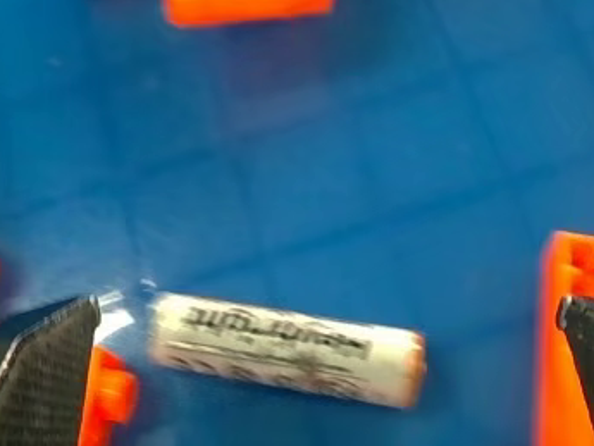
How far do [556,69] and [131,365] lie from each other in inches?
4.76

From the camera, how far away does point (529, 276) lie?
150 millimetres

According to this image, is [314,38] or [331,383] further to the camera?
[314,38]

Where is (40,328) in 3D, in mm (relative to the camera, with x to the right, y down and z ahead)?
(-30, 12, 77)

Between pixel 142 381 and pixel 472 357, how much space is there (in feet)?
0.23

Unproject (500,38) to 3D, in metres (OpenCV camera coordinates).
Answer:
(0.049, -0.044, 0.174)

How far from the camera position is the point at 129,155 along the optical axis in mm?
164

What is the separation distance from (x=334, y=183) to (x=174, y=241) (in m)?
0.04

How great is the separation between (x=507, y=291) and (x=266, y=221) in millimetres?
55

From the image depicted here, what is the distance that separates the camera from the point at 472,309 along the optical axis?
148 millimetres

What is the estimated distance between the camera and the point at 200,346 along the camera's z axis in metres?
0.14

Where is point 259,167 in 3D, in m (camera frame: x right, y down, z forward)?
(-0.009, -0.013, 0.162)

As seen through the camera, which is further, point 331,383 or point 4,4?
point 4,4

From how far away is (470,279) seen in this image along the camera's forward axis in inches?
5.92

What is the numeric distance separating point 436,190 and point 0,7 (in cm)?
12.5

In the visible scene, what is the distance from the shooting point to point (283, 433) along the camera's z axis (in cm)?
13.8

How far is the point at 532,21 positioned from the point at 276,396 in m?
0.11

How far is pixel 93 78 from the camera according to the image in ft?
0.56

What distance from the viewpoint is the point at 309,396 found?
0.463 feet

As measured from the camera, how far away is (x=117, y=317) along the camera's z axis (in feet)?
0.49
